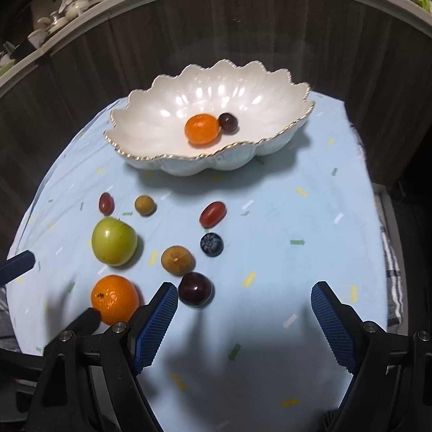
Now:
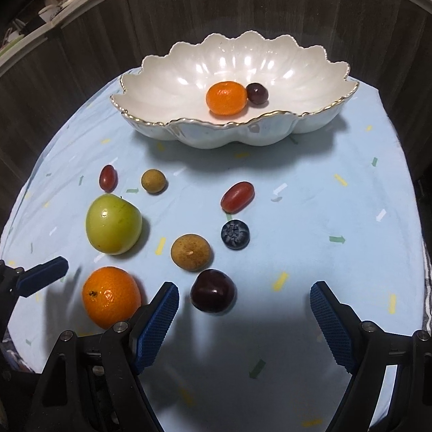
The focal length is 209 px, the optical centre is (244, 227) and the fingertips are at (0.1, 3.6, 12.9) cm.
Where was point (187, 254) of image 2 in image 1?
[174, 261]
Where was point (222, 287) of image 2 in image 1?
[201, 285]
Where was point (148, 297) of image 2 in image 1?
[145, 299]
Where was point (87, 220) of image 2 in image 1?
[93, 238]
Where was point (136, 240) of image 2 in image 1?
[133, 254]
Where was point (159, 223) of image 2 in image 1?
[151, 240]
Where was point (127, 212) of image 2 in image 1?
[125, 231]
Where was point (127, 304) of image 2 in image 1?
[128, 303]
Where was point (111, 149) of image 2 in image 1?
[106, 178]
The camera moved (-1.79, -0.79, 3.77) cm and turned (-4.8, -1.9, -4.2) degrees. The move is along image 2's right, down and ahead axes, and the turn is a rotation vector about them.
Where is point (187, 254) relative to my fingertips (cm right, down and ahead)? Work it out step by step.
Match in image 1: (174, 261)
Lens distortion: small
With the camera's turn undone = (174, 261) rotated by (4.8, 1.9, 4.2) degrees = (181, 238)
Parallax in y = 238 - 254 = -16 px
Pixels from centre = 238 - 227 = 11 px
Depth = (focal length * move down - pixels from centre * move ahead) / parallax = (209 * (-0.79) - 11 * 3.77) / (-16) = (-165.11 - 41.47) / (-16) = -206.58 / (-16) = 12.9 cm
Right of the camera = (x - centre x) * depth / focal length = (187 - 244) * 12.9 / 209 = -3.5 cm
Down from the camera = (y - centre y) * depth / focal length = (254 - 227) * 12.9 / 209 = 1.7 cm
Offset = (right, down, depth) - fingertips = (-3.5, 1.7, 12.9) - (0.1, 3.6, 12.9) = (-3.6, -1.9, 0.0) cm
Between the fingers? no
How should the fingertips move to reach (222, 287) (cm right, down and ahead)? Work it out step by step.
Match in image 1: (201, 285)
Lens distortion: small
With the camera's turn undone = (201, 285) rotated by (4.8, 1.9, 4.2) degrees = (206, 263)
Parallax in y = 263 - 287 = -24 px
Pixels from centre = 263 - 227 = 36 px
Depth = (focal length * move down - pixels from centre * move ahead) / parallax = (209 * (-0.79) - 36 * 3.77) / (-24) = (-165.11 - 135.72) / (-24) = -300.83 / (-24) = 12.5 cm
Right of the camera = (x - centre x) * depth / focal length = (222 - 244) * 12.5 / 209 = -1.3 cm
Down from the camera = (y - centre y) * depth / focal length = (287 - 227) * 12.5 / 209 = 3.6 cm
Offset = (right, down, depth) - fingertips = (-1.3, 3.6, 12.5) - (0.1, 3.6, 12.9) = (-1.4, 0.0, -0.4) cm
Between the fingers? yes
